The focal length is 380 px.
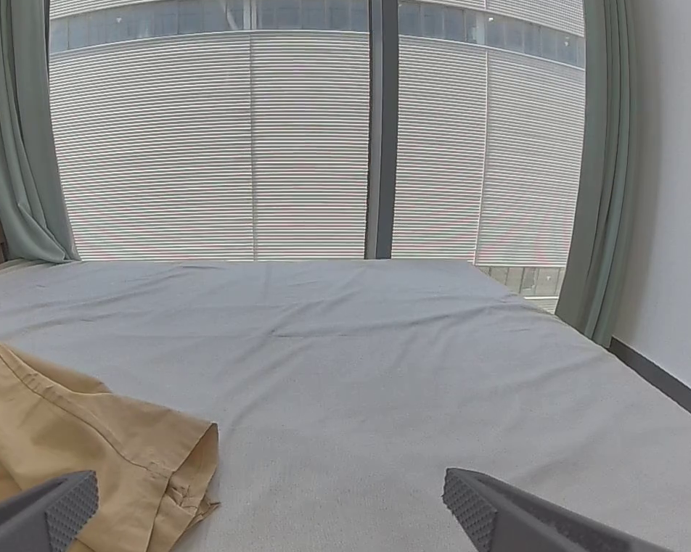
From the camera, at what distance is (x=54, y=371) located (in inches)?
14.81

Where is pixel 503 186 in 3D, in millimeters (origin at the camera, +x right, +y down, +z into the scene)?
(686, -382, 1583)

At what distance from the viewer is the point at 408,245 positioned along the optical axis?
5.147 feet

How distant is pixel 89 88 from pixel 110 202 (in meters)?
0.484

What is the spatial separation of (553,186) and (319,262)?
1.122 m

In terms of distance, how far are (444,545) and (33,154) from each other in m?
1.668

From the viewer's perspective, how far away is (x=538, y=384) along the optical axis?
2.180 ft

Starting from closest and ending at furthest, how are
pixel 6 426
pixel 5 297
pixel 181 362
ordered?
1. pixel 6 426
2. pixel 181 362
3. pixel 5 297

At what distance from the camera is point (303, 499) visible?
15.26 inches

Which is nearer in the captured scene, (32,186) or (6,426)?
(6,426)

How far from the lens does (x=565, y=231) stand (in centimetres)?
168.6

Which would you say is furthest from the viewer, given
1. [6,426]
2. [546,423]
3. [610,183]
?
[610,183]

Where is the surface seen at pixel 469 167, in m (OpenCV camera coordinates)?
(0.525, -0.447, 1.537)

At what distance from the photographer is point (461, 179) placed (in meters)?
1.544

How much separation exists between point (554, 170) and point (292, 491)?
5.668ft

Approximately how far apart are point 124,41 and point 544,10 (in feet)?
5.915

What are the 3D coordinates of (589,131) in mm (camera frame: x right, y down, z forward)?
(1057, -603, 1450)

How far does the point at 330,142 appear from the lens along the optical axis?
150.5cm

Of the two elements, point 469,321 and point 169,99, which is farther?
point 169,99

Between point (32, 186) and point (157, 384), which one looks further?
point (32, 186)

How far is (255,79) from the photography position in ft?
4.488

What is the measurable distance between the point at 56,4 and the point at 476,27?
1.751 meters

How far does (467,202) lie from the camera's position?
157.5cm
